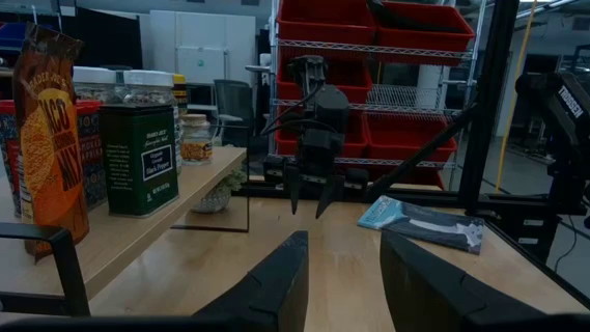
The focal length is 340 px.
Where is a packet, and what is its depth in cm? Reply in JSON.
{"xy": [53, 206], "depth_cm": 18.9}
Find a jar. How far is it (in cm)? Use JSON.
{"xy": [196, 143], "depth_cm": 40.4}
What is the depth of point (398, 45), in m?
1.738
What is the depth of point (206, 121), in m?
0.415
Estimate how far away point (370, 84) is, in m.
1.877
